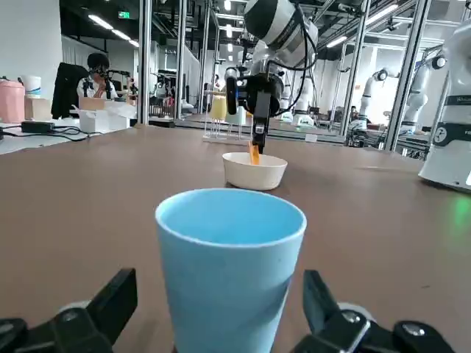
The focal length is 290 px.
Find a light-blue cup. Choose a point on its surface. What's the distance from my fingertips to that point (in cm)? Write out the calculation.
Where the fingertips would meet: pixel (221, 273), depth ≈ 15.6 cm
Light-blue cup: pixel (210, 277), depth ≈ 12.3 cm
Forward = object depth - fingertip depth = 12.3 - 15.6 = -3.3 cm
Right of the fingertips ≈ -0.3 cm
Down from the fingertips ≈ -0.9 cm
Straight-line distance = √(forward² + right² + down²) = √((-3.3)² + (-0.3)² + (-0.9)²) = 3.4 cm
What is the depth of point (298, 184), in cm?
56.0
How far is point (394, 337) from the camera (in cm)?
9.2
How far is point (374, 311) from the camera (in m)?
0.21
